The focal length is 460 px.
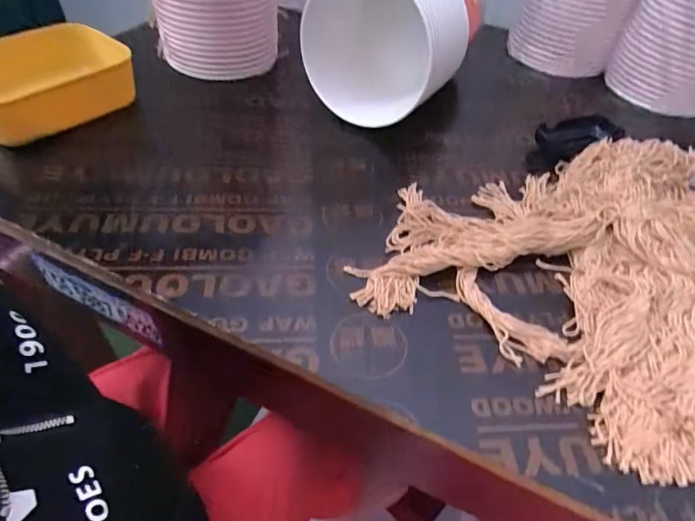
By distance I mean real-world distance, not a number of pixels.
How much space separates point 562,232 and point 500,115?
0.435 metres

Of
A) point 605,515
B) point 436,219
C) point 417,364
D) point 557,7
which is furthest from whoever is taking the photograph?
point 557,7

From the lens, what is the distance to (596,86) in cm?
78.1

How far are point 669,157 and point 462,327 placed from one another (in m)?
0.318

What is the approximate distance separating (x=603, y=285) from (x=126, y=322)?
0.456 meters

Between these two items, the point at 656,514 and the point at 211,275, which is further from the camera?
the point at 211,275

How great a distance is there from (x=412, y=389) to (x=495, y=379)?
68mm

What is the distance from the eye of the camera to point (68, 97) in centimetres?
55.8

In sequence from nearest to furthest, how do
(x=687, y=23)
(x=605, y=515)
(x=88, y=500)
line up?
(x=88, y=500) → (x=605, y=515) → (x=687, y=23)

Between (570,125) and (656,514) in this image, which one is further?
(570,125)

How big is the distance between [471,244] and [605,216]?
0.128 m

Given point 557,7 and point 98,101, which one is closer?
point 98,101

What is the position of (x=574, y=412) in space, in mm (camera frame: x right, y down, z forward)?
(173, 117, 343)

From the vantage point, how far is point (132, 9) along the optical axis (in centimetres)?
70.8

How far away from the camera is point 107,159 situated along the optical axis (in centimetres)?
56.1

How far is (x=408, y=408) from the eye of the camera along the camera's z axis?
0.338 m

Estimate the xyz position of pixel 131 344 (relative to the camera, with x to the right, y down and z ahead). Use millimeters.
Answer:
(-293, 116, 609)

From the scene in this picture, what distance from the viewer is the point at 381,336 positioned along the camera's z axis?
385mm

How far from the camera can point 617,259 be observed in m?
0.425

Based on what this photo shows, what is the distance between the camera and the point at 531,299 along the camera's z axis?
1.386 ft

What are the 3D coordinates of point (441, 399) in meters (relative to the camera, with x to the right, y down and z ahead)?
(0.073, 0.109, 0.346)

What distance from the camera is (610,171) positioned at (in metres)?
0.497

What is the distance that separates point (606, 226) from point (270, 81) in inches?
19.47
